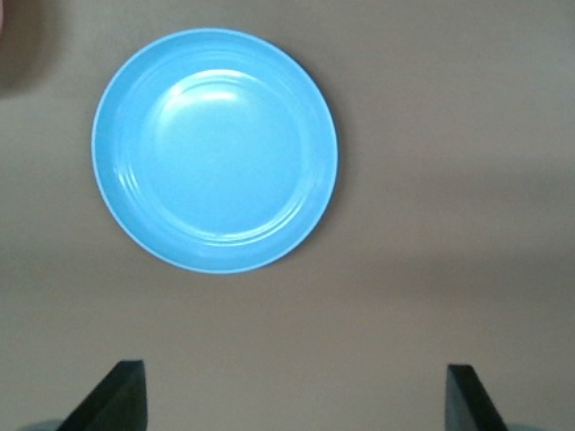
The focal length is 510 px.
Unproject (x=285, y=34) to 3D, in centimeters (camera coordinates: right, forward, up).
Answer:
(-0.1, 41.5, 14.9)

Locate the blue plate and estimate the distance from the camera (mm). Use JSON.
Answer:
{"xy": [214, 150], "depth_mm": 437}

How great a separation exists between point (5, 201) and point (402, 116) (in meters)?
0.356

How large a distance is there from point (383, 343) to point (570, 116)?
258 mm

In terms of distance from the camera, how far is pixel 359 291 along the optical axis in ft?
1.507

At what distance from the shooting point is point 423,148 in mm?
424

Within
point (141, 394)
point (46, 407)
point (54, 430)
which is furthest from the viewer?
point (46, 407)

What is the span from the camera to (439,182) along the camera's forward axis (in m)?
0.429

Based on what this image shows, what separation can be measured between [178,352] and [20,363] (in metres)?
0.152

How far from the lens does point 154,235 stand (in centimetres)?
44.9

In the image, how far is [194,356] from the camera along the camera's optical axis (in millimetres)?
490

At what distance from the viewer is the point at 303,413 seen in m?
0.493

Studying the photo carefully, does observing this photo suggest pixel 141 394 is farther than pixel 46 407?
No

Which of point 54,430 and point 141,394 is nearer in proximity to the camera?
point 54,430

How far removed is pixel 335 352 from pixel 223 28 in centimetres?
30.2

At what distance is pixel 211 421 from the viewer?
50.4cm

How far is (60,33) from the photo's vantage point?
43.4 cm

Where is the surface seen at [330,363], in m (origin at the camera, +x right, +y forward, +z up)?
(0.041, 0.478, -0.137)
